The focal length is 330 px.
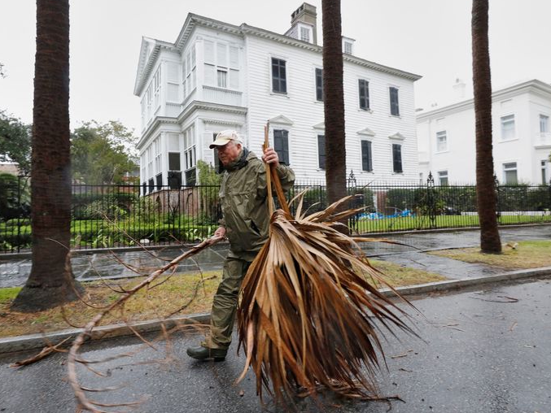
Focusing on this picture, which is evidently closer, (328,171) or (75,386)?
(75,386)

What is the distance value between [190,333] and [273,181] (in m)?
2.28

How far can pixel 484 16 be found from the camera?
822 centimetres

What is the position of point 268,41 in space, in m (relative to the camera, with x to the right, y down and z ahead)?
(-0.43, -9.43, 18.91)

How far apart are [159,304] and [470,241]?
35.1 ft

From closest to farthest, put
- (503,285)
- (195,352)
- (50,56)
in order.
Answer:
(195,352)
(50,56)
(503,285)

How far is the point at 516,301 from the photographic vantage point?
4.88 meters

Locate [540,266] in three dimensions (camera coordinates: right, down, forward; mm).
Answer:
(5515, 1247, 6946)

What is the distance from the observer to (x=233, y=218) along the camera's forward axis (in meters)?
2.91

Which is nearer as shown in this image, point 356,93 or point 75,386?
point 75,386

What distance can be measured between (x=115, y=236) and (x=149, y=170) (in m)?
14.9

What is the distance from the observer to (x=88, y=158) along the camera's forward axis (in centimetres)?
3427

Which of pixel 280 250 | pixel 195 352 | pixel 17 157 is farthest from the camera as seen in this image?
pixel 17 157

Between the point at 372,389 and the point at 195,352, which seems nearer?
the point at 372,389

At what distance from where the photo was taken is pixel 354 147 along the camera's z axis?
21.6 m

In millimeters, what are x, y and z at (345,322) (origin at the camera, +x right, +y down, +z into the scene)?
(435, 725, 2059)

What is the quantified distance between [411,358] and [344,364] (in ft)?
4.19

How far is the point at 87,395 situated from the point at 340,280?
2.24 meters

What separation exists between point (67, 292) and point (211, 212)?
7.99m

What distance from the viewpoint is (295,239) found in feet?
6.97

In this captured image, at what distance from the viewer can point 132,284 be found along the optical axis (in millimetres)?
5398

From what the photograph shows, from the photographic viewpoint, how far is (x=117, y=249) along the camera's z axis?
400 inches

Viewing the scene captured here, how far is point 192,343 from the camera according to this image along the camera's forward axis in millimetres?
3593
